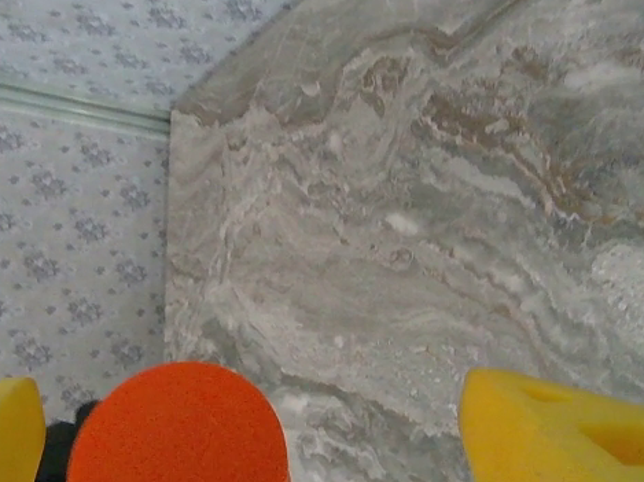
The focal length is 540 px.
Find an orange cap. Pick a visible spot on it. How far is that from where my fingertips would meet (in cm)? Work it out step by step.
Where the fingertips would meet: pixel (250, 400), depth ≈ 9.3 cm
Orange cap: pixel (183, 446), depth ≈ 12.5 cm
Ahead = object depth − fingertip depth = 12.5 − 9.3 = 3.2 cm
Right of the fingertips ≈ -1.5 cm
Down from the fingertips ≈ 2.3 cm
Straight-line distance = √(ahead² + right² + down²) = √(3.2² + (-1.5)² + 2.3²) = 4.2 cm
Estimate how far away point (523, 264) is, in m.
0.31
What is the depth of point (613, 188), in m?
0.28
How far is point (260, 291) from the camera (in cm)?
55.0
